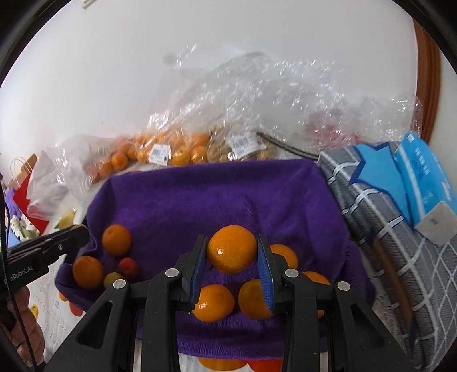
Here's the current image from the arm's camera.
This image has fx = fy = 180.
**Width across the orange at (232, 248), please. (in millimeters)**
It measures about 32 millimeters.

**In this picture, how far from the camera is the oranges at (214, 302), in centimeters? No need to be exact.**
The depth is 11 centimeters.

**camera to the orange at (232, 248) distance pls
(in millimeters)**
Somewhere near 102 millimeters.

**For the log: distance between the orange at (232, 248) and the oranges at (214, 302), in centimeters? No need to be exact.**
Roughly 5 centimeters.

